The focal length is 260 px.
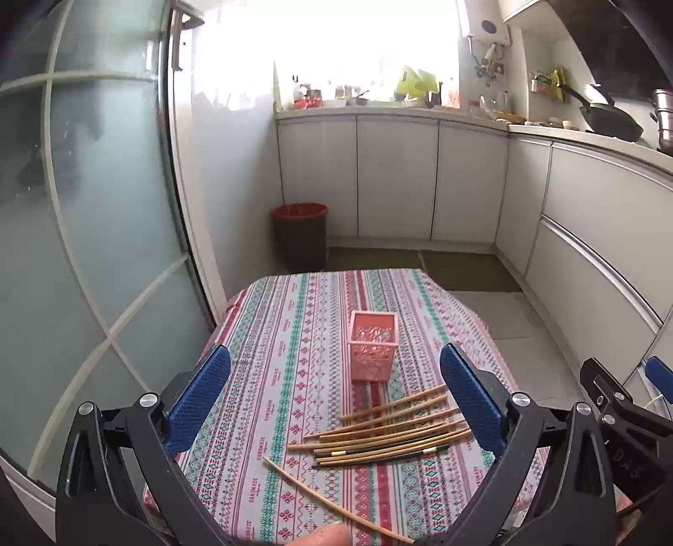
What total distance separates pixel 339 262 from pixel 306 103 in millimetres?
867

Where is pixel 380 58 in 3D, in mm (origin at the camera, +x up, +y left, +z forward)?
(1528, -308, 1328)

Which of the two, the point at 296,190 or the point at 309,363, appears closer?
the point at 309,363

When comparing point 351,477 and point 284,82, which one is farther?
point 284,82

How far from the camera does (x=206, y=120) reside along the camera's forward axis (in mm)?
592

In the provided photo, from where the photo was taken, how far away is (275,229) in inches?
47.70

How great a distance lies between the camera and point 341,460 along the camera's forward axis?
0.966ft

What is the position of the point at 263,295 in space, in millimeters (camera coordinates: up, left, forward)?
(-51, 191, 655)

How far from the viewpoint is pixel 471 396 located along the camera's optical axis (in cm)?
7.7

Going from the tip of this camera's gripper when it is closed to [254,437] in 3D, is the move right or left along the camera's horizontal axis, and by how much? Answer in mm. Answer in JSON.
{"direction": "left", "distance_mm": 124}

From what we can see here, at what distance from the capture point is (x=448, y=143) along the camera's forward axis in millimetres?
1070

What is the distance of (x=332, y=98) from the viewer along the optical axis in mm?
1498

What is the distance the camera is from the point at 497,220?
4.029 ft

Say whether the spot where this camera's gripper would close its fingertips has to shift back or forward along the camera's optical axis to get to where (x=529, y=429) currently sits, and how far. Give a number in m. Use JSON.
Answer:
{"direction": "back", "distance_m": 0.083}

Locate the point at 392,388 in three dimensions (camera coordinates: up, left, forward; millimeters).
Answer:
(-192, -94, 404)

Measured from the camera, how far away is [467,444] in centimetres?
29.2

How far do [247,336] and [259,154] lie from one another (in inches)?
31.69

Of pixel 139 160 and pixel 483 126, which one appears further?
pixel 483 126

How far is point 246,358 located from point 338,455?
0.26m

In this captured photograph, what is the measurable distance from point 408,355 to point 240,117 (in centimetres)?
93.6

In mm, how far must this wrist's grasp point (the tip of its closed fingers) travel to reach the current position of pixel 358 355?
274

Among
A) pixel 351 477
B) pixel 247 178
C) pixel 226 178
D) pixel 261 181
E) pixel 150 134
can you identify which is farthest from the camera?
pixel 261 181

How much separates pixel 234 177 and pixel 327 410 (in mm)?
794

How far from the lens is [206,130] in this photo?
607 millimetres

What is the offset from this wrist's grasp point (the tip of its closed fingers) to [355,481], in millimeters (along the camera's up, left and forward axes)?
(-242, -26, 135)

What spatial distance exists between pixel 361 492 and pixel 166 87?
72.1cm

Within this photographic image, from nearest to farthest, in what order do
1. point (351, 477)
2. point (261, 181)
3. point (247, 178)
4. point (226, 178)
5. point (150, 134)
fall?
point (351, 477)
point (150, 134)
point (226, 178)
point (247, 178)
point (261, 181)
